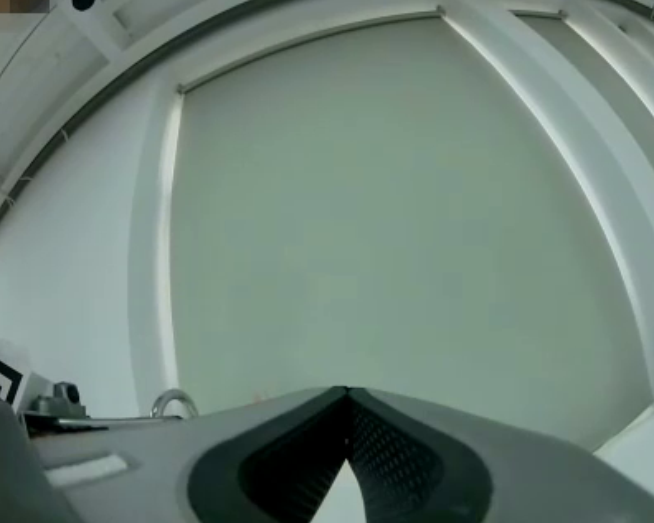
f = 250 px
the spot at [471, 174] depth estimate (cm): 69.3
the spot at [385, 188] depth estimate (cm): 74.8
the spot at [387, 132] depth estimate (cm): 80.6
the spot at [369, 268] depth estimate (cm): 69.2
the spot at [461, 231] depth estimate (cm): 65.5
the spot at [412, 53] depth estimate (cm): 90.9
